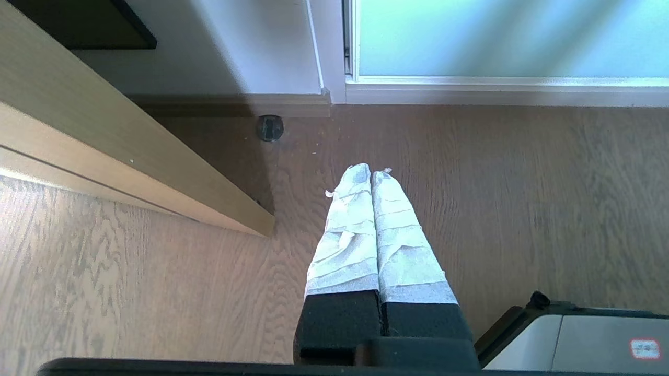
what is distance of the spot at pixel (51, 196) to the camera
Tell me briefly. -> Depth: 0.748 m.
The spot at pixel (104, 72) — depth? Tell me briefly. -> Approximately 0.640 m.
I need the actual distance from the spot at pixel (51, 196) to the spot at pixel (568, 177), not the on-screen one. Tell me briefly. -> Around 1.127 m.
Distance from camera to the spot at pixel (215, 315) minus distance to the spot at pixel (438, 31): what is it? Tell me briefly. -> Around 0.102 m, I think.
